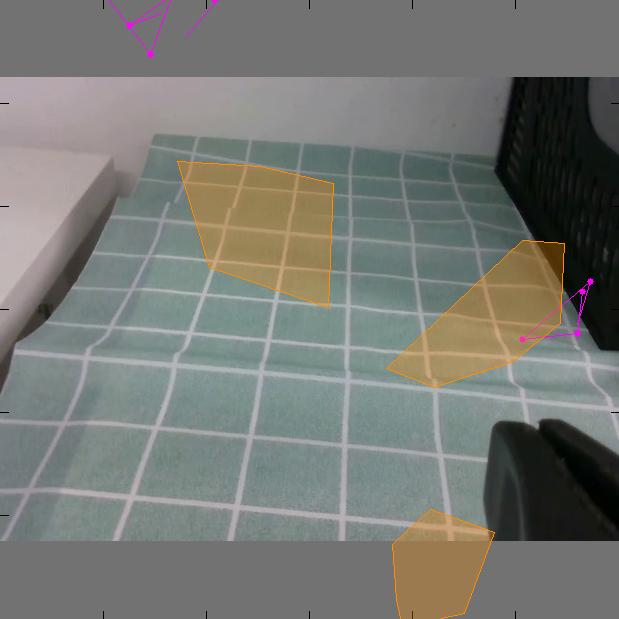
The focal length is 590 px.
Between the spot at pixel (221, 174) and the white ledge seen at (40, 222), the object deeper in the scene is the spot at pixel (221, 174).
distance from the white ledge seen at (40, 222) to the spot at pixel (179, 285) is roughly 134mm
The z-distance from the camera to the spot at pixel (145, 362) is 340mm.
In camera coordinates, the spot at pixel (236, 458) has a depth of 292mm.
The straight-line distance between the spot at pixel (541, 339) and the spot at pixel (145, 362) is 248mm.
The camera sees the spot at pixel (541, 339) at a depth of 380mm.
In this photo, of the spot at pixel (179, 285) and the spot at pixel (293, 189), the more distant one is the spot at pixel (293, 189).
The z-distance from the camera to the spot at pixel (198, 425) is 306mm.
